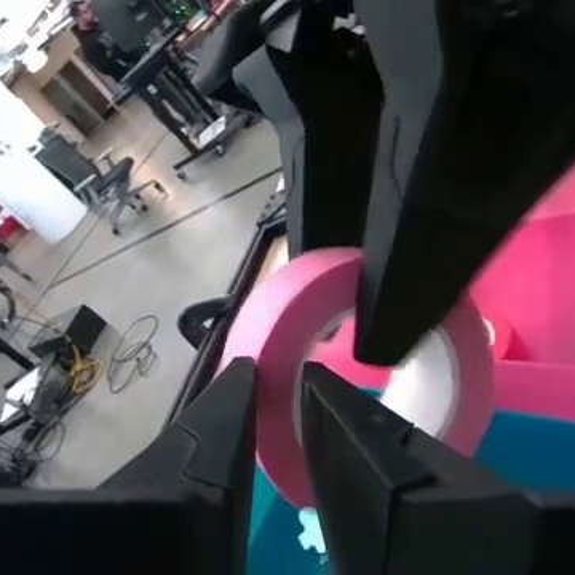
Left or right of the claw is the teal bin at (548, 454)? Answer: Right
How far forward along the tool axis does the teal bin at (548, 454) sit relative to the gripper's fingertips? Answer: Approx. 9.3 centimeters
